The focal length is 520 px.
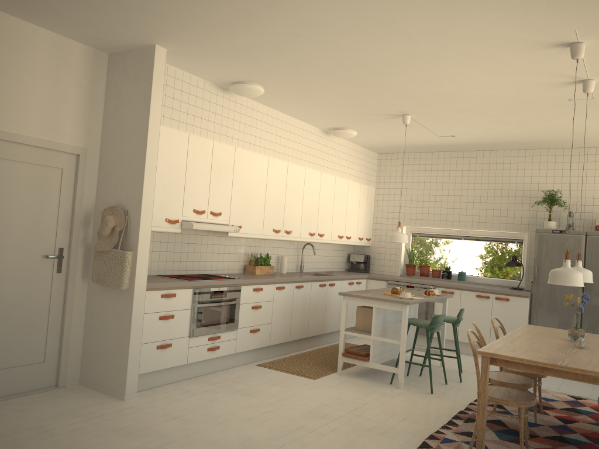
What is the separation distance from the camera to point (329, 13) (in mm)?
3431

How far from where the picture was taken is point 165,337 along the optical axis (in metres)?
4.55

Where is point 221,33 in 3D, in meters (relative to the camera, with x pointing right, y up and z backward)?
(-0.58, 1.41, -3.90)

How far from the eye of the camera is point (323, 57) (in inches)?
168

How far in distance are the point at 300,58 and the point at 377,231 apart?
4.58m

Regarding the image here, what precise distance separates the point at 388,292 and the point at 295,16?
3269 millimetres

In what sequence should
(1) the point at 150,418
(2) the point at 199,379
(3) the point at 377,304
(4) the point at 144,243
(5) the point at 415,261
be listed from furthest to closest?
(5) the point at 415,261 > (3) the point at 377,304 > (2) the point at 199,379 > (4) the point at 144,243 > (1) the point at 150,418

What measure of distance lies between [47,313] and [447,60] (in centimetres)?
383

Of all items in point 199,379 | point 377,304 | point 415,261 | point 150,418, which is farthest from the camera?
point 415,261

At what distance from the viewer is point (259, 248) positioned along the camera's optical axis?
21.4ft

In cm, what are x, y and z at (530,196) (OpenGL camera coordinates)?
(322, 34, -723)

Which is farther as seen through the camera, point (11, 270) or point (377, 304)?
point (377, 304)

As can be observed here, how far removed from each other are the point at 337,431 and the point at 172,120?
305cm

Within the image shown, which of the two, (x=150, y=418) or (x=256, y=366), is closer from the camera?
(x=150, y=418)

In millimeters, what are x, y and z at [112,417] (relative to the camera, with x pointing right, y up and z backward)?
(-1362, -1432, -3767)

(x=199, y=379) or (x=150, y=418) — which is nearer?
(x=150, y=418)

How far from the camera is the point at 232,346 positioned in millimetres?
5318

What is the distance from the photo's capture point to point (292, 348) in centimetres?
635

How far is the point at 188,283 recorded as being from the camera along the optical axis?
15.5ft

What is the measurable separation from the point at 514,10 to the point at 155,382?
3.99m

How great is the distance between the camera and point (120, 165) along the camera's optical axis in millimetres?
4390

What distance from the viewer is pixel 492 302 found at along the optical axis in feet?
22.6

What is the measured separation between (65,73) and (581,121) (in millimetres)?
5149
